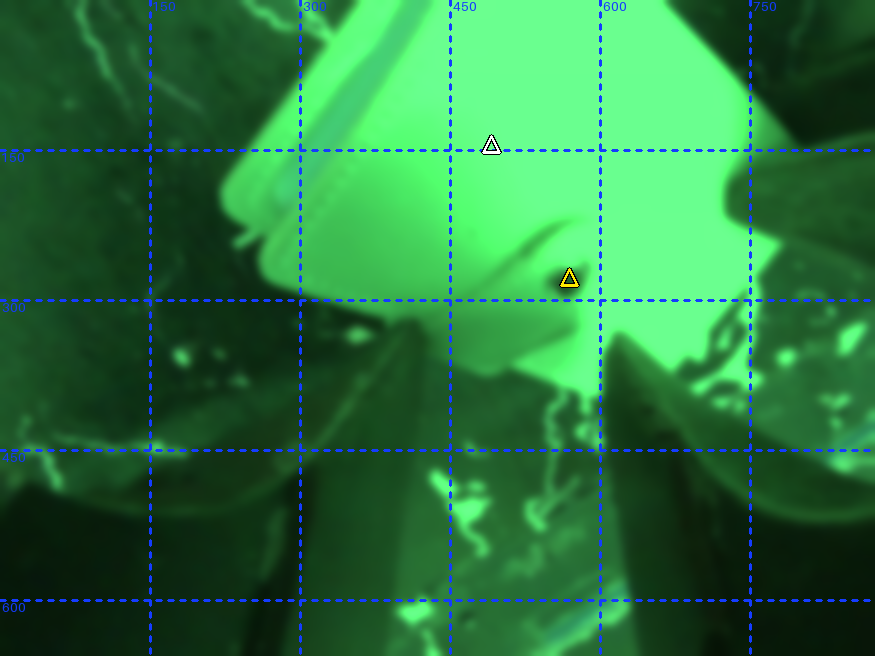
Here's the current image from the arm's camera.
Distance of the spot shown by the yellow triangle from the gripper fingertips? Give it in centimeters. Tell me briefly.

About 1.8 centimetres straight-line.

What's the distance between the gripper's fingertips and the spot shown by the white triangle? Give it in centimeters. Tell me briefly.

Approximately 4.2 centimetres.

